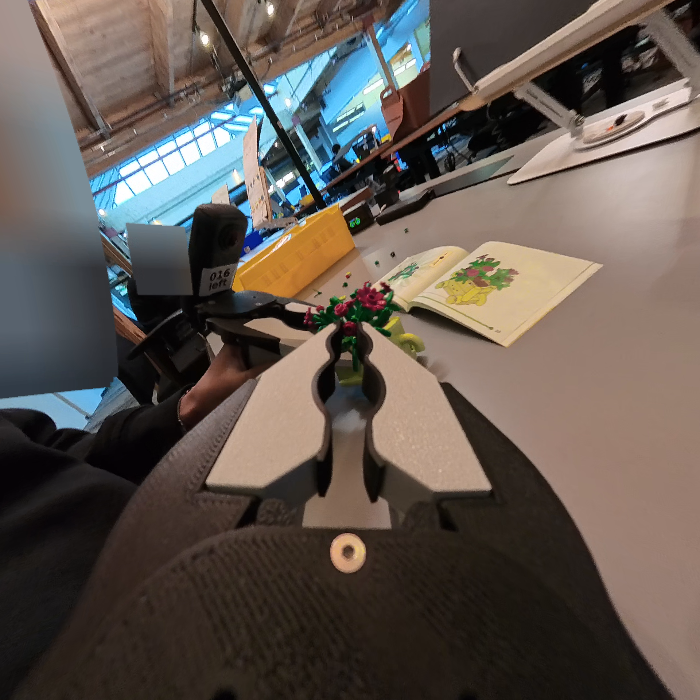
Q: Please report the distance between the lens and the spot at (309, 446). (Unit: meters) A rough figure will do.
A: 0.07 m.
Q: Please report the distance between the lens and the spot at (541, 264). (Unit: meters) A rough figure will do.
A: 0.25 m.
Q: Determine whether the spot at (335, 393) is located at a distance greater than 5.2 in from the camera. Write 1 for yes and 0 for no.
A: 1
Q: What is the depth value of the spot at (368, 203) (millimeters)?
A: 1180 mm.
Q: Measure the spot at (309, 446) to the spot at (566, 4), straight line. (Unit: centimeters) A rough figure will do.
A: 50 cm.
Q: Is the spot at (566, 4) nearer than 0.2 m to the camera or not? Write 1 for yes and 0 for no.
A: 0
